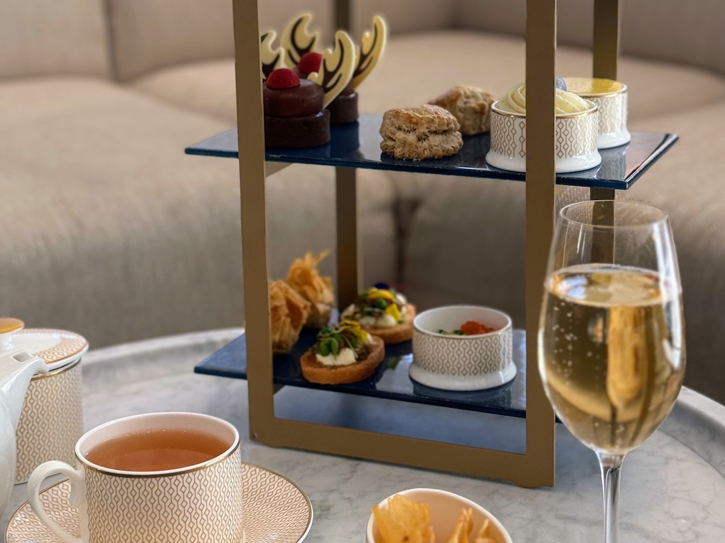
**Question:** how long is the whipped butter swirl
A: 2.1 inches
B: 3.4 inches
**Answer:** A

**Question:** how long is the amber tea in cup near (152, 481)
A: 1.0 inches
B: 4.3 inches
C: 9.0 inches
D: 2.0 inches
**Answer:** B

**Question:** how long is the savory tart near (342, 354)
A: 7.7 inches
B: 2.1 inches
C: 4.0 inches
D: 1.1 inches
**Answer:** B

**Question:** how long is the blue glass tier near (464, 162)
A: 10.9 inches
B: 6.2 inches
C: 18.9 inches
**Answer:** A

